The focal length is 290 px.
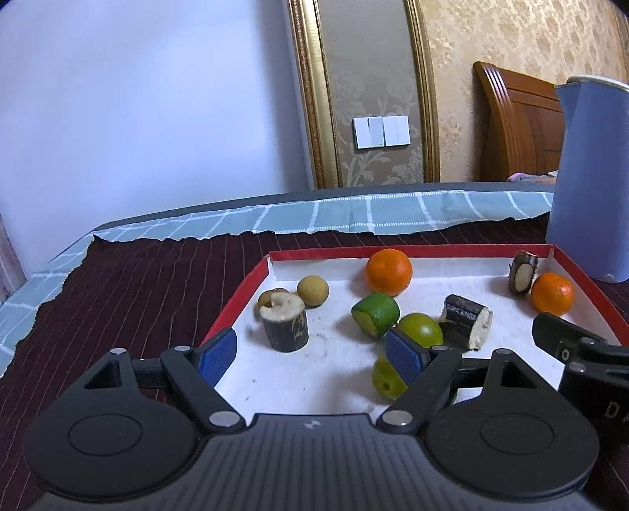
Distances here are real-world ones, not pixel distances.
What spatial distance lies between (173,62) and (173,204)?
46.0 cm

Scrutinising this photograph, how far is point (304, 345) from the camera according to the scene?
0.225 meters

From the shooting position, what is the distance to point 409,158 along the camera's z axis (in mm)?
832

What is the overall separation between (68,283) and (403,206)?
1.937 ft

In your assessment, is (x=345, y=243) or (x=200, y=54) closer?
(x=345, y=243)

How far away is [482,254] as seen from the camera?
0.847ft

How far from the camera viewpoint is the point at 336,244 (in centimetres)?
37.1

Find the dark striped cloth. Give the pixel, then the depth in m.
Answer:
(138, 283), 0.349 m

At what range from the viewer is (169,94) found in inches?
28.00

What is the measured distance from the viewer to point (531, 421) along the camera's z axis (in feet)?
0.154

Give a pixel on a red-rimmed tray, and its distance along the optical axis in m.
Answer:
(252, 281), 0.263 m

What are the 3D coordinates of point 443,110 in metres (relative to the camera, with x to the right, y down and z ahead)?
(0.441, -0.508, 0.829)

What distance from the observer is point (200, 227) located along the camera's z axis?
1.695 ft

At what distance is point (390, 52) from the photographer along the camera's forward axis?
681 millimetres

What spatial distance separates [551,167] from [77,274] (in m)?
1.483

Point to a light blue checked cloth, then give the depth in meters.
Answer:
(354, 214), 0.463 meters

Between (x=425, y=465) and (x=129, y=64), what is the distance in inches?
41.87

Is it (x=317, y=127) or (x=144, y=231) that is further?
(x=317, y=127)

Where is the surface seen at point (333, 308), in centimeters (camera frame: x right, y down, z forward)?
(1.9, 4.2, 26.0)

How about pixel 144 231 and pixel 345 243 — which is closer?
pixel 345 243
